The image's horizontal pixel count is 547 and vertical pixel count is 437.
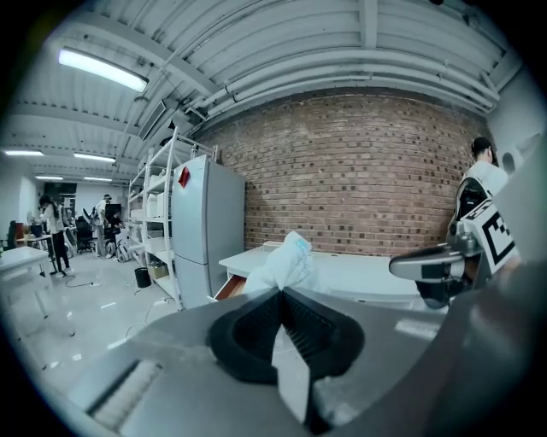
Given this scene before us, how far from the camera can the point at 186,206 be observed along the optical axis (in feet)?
2.996

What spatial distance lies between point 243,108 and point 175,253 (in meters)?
1.978

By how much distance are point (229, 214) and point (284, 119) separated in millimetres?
1180

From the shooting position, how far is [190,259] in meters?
0.924

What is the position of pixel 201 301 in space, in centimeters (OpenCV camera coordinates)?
(-64.6, 69.7, 91.4)

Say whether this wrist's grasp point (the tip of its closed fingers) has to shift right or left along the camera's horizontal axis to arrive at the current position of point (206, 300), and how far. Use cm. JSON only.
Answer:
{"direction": "left", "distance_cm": 57.7}

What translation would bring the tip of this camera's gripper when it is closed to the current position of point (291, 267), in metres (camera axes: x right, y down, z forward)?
(0.007, -0.010, 0.005)

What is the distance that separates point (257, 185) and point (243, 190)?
0.537 feet

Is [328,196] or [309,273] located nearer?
[309,273]

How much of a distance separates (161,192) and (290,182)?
5.908 feet

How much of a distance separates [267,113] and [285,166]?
76.8cm

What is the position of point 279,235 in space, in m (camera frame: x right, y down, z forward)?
(0.037, 0.145, 1.256)

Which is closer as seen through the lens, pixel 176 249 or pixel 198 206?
pixel 198 206

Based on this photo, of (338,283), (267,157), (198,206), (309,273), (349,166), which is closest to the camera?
(309,273)

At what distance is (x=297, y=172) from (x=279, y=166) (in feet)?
0.646

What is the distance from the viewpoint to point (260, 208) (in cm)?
133.3

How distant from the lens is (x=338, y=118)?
96.5 cm

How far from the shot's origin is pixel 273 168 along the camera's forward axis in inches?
49.43

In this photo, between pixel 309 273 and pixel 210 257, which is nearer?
pixel 309 273

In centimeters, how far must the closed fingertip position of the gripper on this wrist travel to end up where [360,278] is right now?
72.3

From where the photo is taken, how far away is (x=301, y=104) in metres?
1.104

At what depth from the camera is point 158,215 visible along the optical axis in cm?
116.1

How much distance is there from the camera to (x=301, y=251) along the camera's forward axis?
124 millimetres

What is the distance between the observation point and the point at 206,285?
2.853 feet

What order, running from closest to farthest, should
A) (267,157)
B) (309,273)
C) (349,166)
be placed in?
(309,273) < (349,166) < (267,157)

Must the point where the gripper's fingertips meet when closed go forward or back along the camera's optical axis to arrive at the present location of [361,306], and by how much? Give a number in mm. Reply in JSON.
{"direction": "back", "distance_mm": 48}

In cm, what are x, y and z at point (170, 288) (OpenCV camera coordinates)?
(-121.5, 78.1, 113.3)
